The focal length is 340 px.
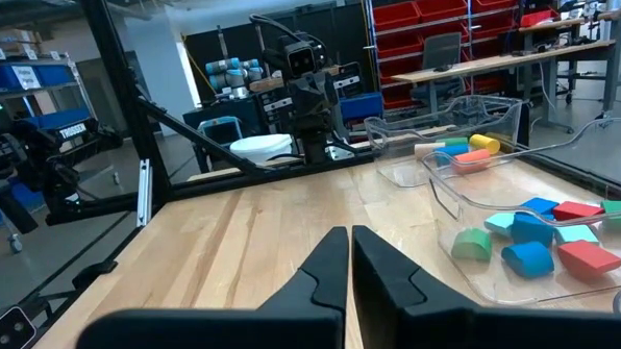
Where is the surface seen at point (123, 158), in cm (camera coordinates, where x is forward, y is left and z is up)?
(399.0, 219.4, 18.2)

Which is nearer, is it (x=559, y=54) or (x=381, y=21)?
(x=559, y=54)

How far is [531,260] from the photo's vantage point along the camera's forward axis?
0.323 meters

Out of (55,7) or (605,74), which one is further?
(55,7)

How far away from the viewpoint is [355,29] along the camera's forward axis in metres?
3.673

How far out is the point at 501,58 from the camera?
310.7 centimetres

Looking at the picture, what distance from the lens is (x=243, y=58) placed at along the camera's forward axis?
11.686ft

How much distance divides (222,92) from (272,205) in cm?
222.0

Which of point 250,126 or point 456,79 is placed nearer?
point 250,126

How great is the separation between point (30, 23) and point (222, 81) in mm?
3313

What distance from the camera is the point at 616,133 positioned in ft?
9.412

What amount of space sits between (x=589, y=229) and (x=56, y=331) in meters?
0.608

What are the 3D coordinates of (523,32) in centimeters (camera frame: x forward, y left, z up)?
(354.6, -225.9, 150.1)

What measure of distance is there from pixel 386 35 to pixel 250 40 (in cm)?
143.9

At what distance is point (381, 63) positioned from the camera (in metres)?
3.692

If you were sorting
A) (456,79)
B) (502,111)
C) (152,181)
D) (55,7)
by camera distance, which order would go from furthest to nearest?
(55,7) > (456,79) > (152,181) > (502,111)

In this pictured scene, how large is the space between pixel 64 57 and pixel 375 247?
4638 mm

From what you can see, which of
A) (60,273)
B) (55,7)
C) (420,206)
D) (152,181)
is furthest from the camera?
(55,7)

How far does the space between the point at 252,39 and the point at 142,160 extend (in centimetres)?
312.6

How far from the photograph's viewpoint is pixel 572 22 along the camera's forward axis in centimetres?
313.0

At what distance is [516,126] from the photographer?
63.1 centimetres

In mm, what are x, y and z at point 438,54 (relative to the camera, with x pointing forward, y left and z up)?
(3558, -1348, 1263)

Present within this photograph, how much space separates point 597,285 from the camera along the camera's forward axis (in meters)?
0.299
